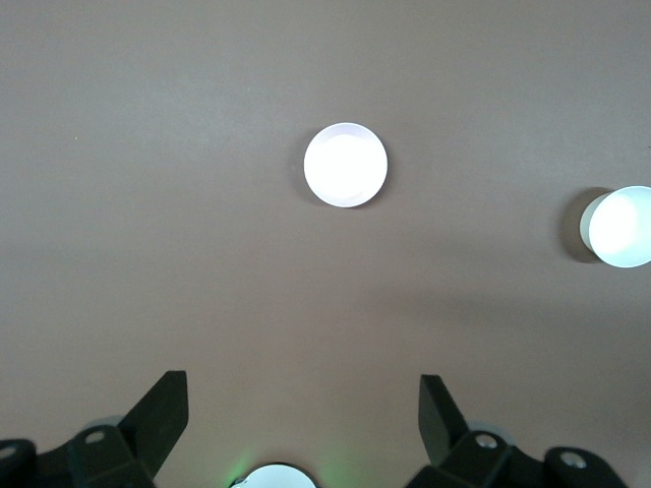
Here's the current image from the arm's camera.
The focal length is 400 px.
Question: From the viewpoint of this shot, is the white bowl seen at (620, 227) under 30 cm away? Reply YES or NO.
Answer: NO

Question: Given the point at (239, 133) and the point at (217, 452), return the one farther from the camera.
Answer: The point at (217, 452) is the farther one.

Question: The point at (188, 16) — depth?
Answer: Around 58.2 cm.

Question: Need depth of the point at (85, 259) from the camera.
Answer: Somewhere near 65.9 cm.

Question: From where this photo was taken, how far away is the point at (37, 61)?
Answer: Roughly 60.4 cm.

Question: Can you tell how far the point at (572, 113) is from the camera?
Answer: It's roughly 58.1 cm from the lens.

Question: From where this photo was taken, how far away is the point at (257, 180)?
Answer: Roughly 62.2 cm.

